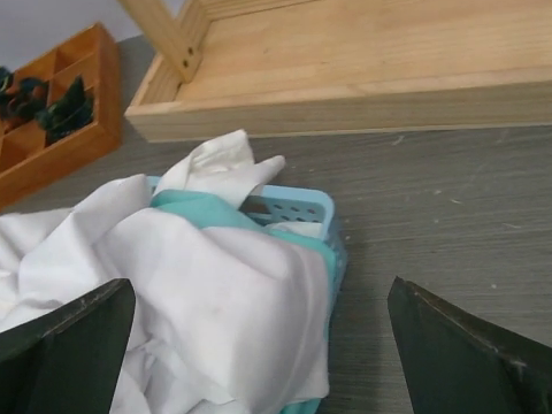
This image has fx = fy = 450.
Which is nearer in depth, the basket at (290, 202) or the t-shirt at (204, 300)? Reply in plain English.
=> Between the basket at (290, 202) and the t-shirt at (204, 300), the one more in the foreground is the t-shirt.
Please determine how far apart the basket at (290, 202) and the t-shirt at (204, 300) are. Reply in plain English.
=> The distance of the basket at (290, 202) from the t-shirt at (204, 300) is about 14.3 centimeters.
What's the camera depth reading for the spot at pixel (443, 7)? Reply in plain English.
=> The camera sees the spot at pixel (443, 7) at a depth of 50.8 centimeters.
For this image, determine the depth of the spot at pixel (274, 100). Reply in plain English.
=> The spot at pixel (274, 100) lies at roughly 46.2 centimeters from the camera.
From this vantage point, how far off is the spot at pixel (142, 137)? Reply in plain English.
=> From where the picture was taken, the spot at pixel (142, 137) is about 60.5 centimeters away.
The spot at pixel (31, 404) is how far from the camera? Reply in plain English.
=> Relative to the camera, the spot at pixel (31, 404) sits at a depth of 8.4 centimeters.
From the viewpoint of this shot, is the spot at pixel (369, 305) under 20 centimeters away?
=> no
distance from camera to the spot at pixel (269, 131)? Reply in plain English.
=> Seen from the camera, the spot at pixel (269, 131) lies at a depth of 50.4 centimeters.
